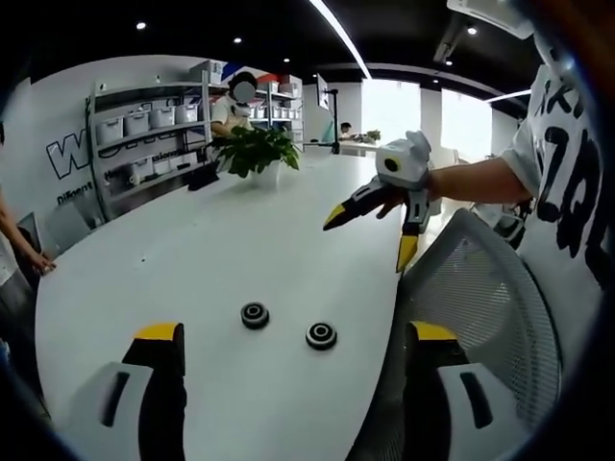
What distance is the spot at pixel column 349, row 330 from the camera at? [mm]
277
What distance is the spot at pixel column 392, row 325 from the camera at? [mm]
303
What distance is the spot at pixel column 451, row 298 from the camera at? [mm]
225
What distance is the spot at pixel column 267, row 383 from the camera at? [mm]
204
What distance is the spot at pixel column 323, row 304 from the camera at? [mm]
324
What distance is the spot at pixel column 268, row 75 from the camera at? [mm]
3357
